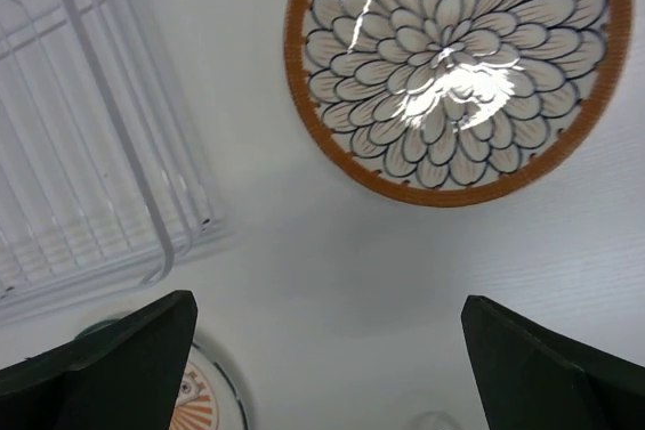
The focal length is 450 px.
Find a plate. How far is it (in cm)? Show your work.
Location: (448, 80)
Endpoints: (289, 83), (615, 83)
Size in the image = 615 - 289 = 326 px
Actual size: about 20.6 cm
Depth = focal length * actual size / size in the image = 450 * 20.6 / 326 = 28.4 cm
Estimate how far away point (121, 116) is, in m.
0.37
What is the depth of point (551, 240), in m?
0.32
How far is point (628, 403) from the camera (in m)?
0.07
